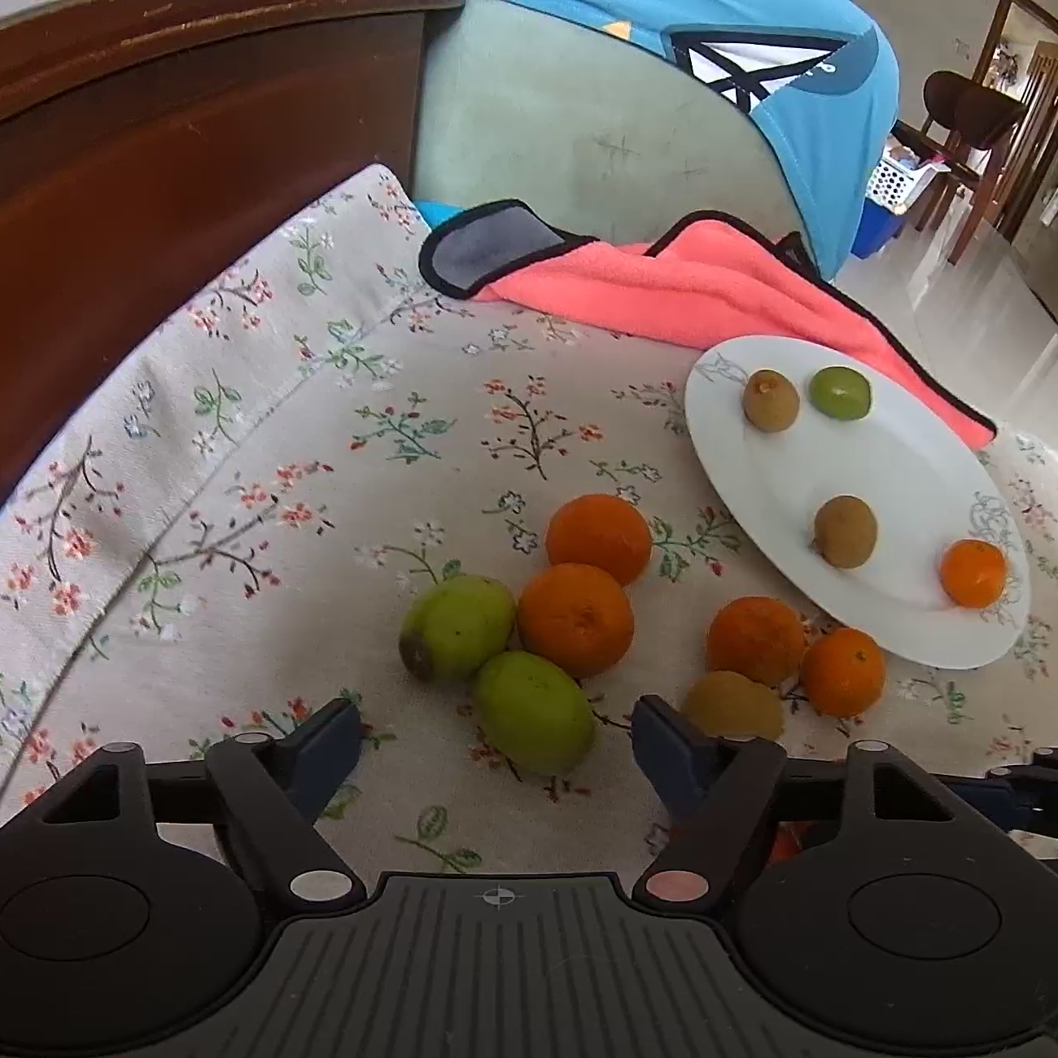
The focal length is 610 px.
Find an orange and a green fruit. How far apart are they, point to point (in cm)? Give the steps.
Orange: pixel (574, 615), depth ≈ 16.7 cm
Green fruit: pixel (533, 710), depth ≈ 15.3 cm
Difference across the image ≈ 2.6 cm
Depth difference = 16.7 − 15.3 = 1.4 cm
Total distance = √(difference across the image² + depth difference²) = √(2.6² + 1.4²) = 3.0 cm
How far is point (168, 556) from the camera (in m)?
0.188
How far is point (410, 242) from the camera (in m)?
0.318
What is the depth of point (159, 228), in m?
0.186
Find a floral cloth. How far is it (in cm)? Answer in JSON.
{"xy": [330, 439], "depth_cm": 22.7}
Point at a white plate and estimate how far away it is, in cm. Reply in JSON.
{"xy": [927, 490], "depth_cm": 26.2}
